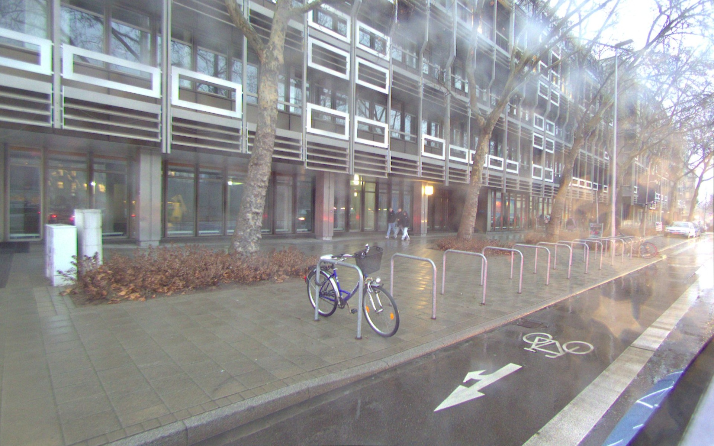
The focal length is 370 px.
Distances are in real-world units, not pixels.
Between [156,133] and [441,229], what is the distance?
70.6 feet

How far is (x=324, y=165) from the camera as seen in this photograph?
642 inches

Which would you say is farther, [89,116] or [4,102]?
[89,116]

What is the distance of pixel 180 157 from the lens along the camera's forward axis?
14.6 meters

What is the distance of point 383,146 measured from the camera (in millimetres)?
18924

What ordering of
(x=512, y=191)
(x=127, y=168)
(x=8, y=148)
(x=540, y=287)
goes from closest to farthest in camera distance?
(x=540, y=287) < (x=8, y=148) < (x=127, y=168) < (x=512, y=191)

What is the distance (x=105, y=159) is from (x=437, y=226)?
23188 millimetres

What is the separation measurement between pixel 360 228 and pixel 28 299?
17.9 m

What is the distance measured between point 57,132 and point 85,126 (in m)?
1.01

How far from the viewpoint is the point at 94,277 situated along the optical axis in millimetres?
6039

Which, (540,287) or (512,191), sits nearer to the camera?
(540,287)

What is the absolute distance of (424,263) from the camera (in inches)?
427

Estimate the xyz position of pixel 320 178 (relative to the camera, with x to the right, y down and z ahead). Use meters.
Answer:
(-1.46, -1.79, 17.12)

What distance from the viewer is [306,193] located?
76.7ft

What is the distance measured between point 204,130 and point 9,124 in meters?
4.96

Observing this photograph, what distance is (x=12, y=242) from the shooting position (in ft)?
37.5

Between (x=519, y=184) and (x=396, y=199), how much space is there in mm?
9236

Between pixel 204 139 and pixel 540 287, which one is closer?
pixel 540 287

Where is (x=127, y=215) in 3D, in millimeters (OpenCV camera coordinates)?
(-8501, -135, 13955)

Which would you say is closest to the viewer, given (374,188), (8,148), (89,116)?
(89,116)

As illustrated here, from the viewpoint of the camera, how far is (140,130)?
11384mm

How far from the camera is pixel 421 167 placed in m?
19.4

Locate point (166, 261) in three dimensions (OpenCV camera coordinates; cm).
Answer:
(-319, 70, 632)
